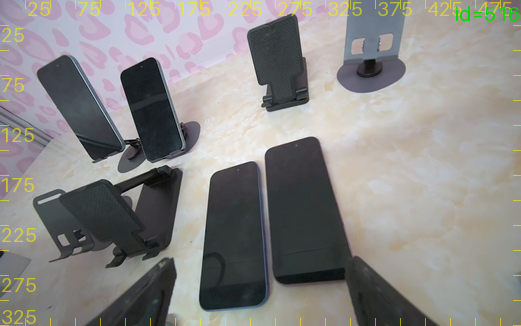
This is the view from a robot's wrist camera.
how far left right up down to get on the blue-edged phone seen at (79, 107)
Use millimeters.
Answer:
left 286, up 31
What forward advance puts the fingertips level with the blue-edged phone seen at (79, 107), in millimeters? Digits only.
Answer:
241
